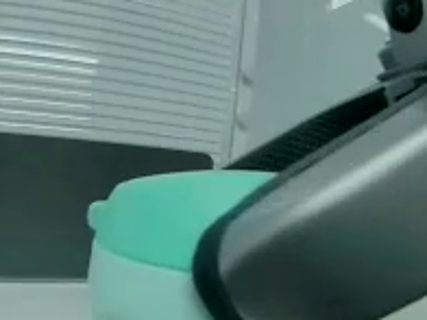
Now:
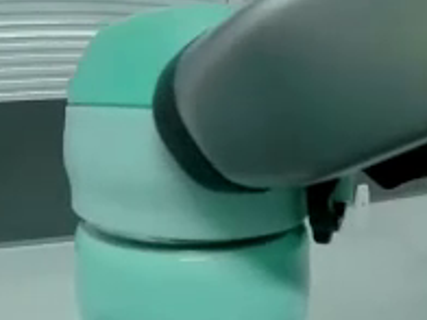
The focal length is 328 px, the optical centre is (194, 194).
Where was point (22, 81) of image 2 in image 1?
[28, 113]
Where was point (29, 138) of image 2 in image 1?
[28, 173]
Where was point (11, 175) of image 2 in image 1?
[5, 208]
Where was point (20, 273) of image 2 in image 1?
[5, 314]
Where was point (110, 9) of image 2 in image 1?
[125, 53]
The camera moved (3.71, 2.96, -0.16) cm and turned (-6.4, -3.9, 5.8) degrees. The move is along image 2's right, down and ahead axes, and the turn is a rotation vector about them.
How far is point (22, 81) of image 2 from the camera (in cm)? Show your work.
In image 1: (28, 113)
Lens distortion: too large to triangulate
Estimated depth ≈ 52.3 cm
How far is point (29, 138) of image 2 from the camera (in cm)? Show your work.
In image 1: (28, 173)
Lens distortion: too large to triangulate
Estimated depth ≈ 52.2 cm
